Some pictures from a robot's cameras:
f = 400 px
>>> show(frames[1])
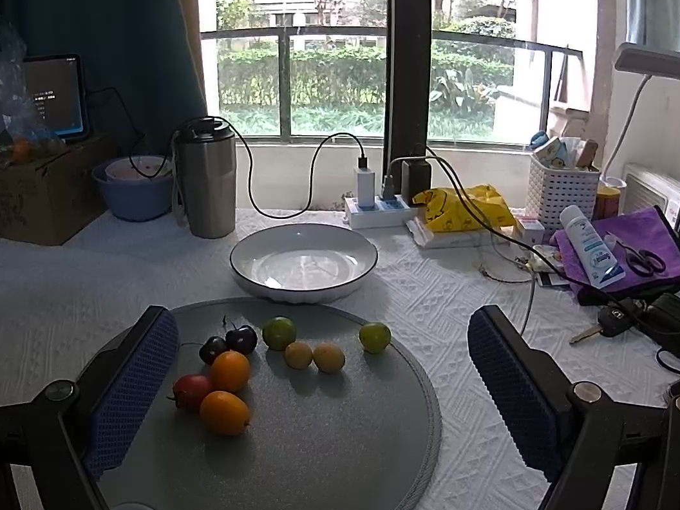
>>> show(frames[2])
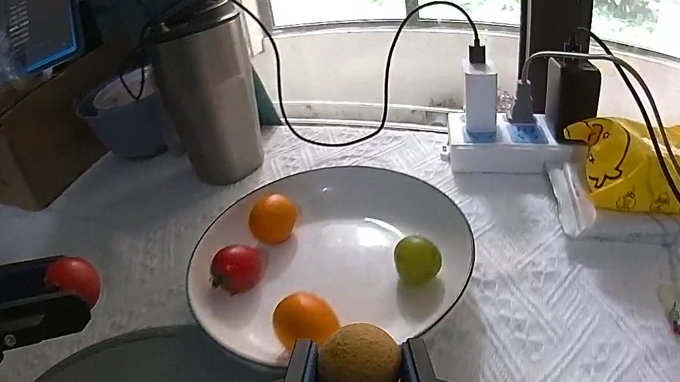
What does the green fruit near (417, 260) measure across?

2.7 centimeters

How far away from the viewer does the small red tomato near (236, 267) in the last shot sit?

23.8 centimeters

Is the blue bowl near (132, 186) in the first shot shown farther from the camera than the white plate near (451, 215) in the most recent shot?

Yes

